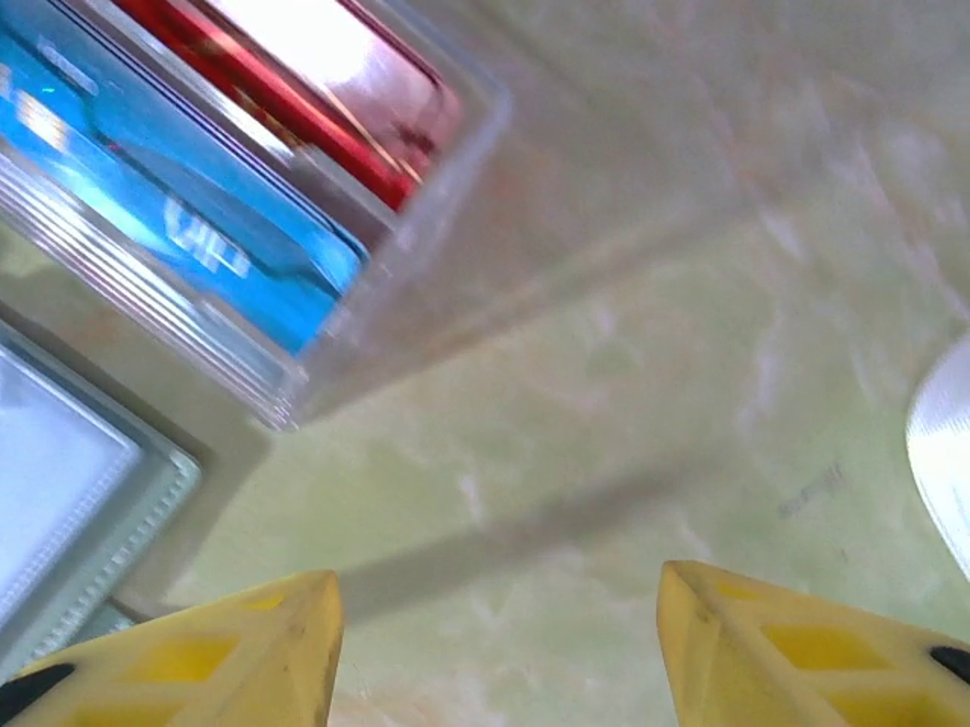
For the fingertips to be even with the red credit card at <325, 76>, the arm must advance 6 cm.
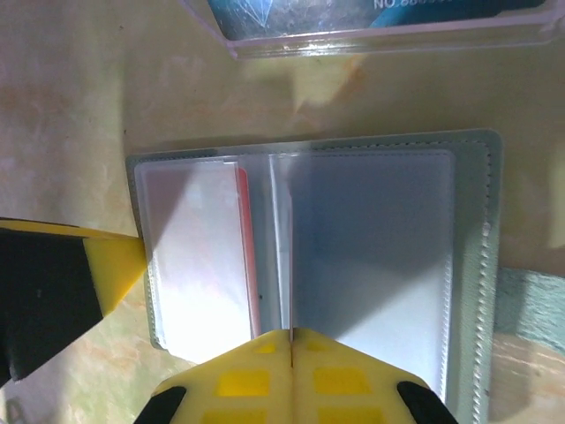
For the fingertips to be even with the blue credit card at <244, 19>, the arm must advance 6 cm.
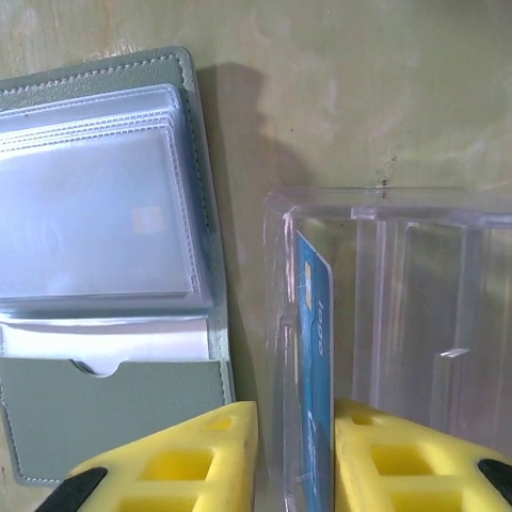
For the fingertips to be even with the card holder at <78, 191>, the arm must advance 6 cm.
